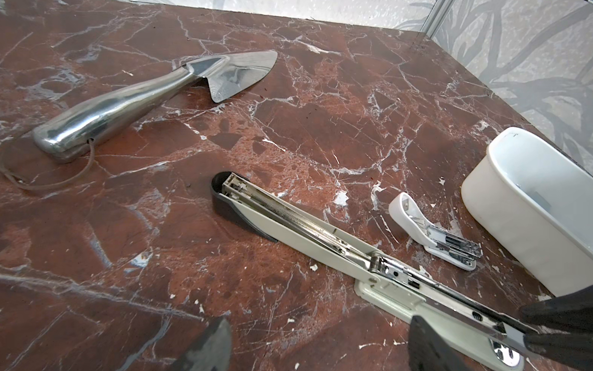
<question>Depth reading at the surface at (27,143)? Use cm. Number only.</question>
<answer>21.4</answer>
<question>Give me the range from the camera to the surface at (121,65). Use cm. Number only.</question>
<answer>29.1</answer>
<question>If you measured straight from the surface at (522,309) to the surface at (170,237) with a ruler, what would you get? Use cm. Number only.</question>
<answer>26.0</answer>
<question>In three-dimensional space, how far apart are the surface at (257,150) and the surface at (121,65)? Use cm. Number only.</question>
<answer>17.3</answer>
